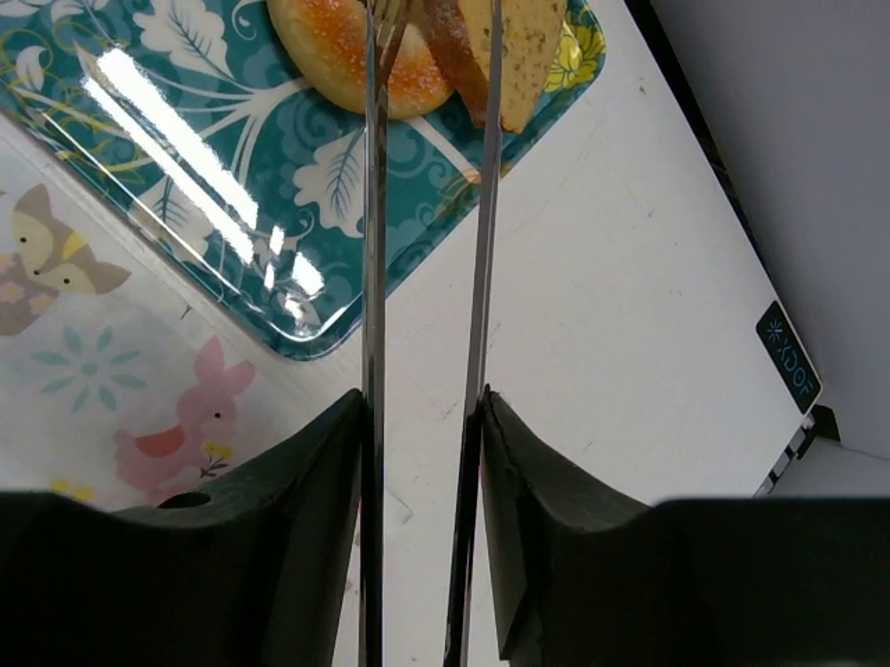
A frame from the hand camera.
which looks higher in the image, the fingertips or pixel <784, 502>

The fingertips.

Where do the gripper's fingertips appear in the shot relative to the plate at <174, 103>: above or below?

Below.

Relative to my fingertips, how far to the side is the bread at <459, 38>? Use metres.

Right: 0.011 metres.

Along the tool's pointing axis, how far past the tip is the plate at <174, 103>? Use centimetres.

About 15.1 centimetres.

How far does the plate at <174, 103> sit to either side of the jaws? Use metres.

Left: 0.115 metres.

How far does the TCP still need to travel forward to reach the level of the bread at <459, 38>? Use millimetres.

About 173 millimetres.

